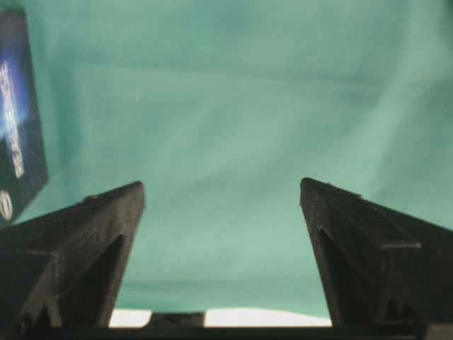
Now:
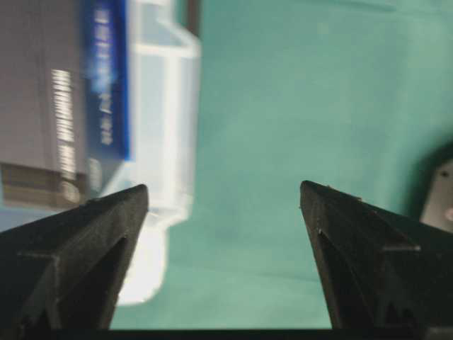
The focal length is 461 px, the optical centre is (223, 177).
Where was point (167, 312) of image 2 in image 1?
[170, 138]
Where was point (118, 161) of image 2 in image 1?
out of view
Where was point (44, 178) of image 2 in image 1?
out of view
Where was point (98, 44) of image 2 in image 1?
out of view
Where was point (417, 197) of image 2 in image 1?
out of view
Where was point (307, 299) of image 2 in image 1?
[337, 110]
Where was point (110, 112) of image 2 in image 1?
out of view
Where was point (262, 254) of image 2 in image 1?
[280, 49]
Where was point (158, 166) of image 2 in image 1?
out of view
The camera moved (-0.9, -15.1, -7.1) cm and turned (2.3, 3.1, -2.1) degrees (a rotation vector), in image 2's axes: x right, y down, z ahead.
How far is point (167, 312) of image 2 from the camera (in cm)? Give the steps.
Match in image 1: (170, 138)
Lens distortion: small
Without the rotation = (170, 138) rotated by (-2.3, -3.1, 2.1) degrees = (146, 154)
Shift in y = 154 − 312 = -158 px
Pixels from centre = 154 − 177 = -23 px
Depth = (focal length × move down − pixels from centre × move ahead) / shift = (461 × (-15.1) − (-23) × (-7.1)) / (-158) = (-6961.1 − 163.3) / (-158) = -7124.4 / (-158) = 45.1 cm
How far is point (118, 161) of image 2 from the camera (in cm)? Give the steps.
Match in image 1: out of view, so can't triangulate
Estimated depth ≈ 31.0 cm
